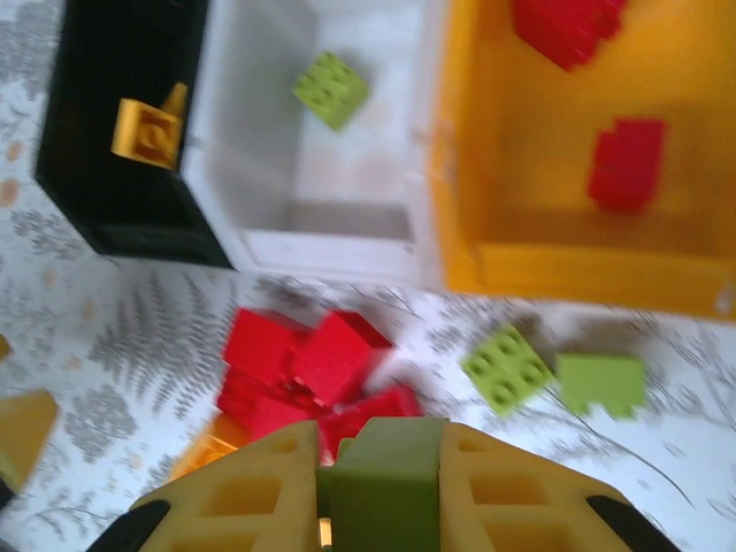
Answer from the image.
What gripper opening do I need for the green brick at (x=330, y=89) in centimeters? approximately 3.6 cm
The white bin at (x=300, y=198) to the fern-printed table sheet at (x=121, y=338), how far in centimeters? approximately 17.6 cm
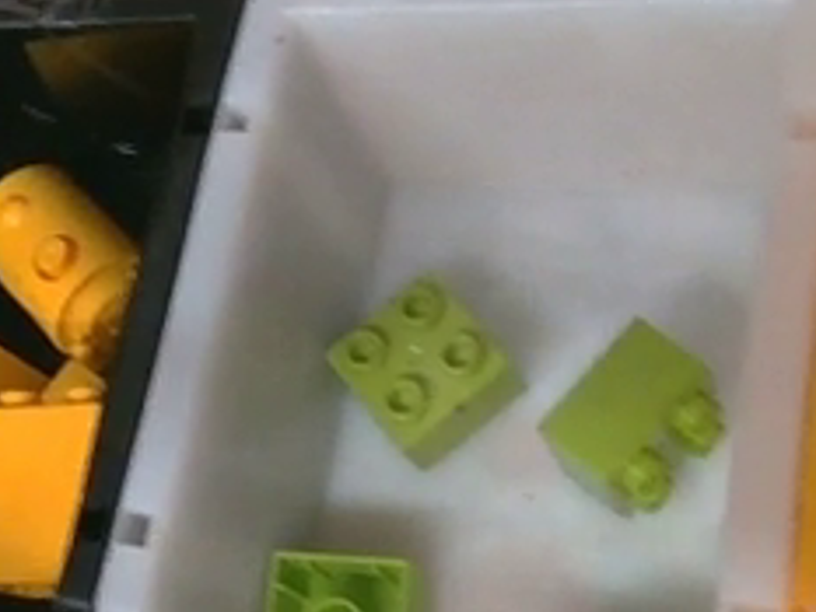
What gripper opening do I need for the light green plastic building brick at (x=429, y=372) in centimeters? approximately 3.2 cm
